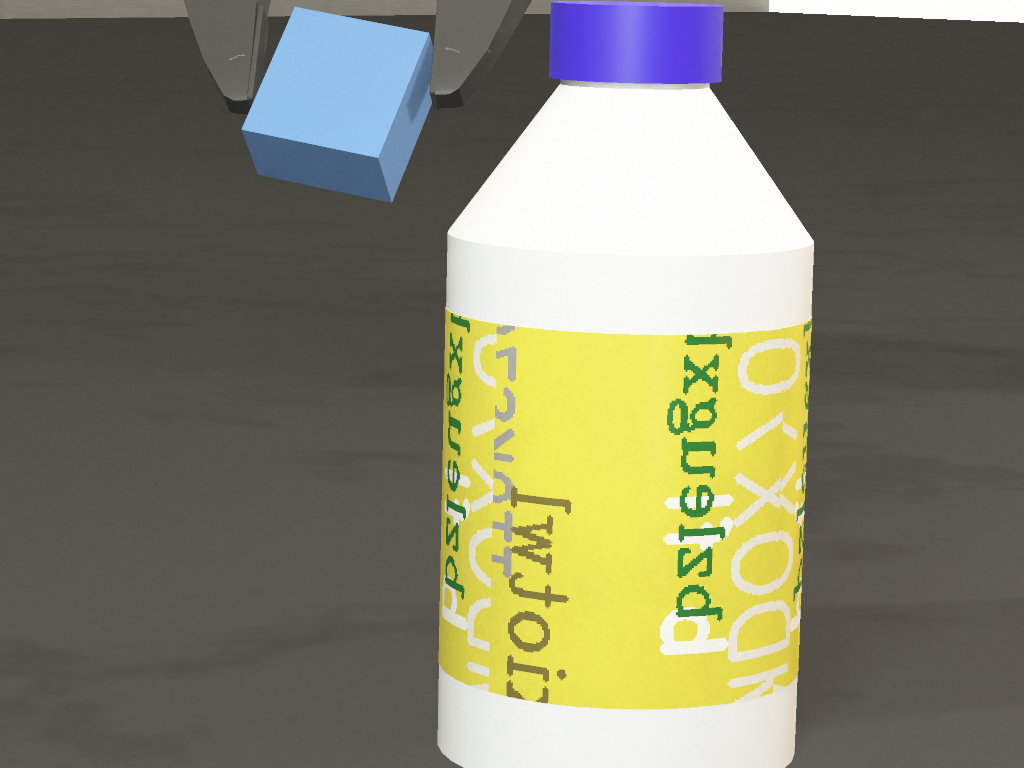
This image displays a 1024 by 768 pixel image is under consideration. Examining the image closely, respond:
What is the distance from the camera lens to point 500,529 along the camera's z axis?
0.507 m

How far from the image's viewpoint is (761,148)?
207.8 cm

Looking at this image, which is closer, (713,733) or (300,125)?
(713,733)

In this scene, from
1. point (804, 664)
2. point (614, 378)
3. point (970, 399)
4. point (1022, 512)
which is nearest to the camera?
point (614, 378)

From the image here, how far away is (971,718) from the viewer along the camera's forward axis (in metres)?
0.561

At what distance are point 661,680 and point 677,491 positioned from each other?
32 mm

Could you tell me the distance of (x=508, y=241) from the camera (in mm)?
500

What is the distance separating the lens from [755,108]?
256.8 cm

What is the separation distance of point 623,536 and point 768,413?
33 mm

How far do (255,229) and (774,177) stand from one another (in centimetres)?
48.4

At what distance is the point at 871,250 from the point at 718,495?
0.920 m

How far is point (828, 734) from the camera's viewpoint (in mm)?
547

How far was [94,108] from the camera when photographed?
7.721 ft

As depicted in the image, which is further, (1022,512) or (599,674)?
(1022,512)

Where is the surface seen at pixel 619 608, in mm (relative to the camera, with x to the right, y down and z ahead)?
(18, 38, 500)

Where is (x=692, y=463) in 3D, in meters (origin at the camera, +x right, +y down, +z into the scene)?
(0.030, 0.013, 0.498)

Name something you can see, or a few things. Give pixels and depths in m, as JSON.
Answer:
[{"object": "bottle", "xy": [625, 421], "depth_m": 0.495}]

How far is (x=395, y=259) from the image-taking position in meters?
1.321
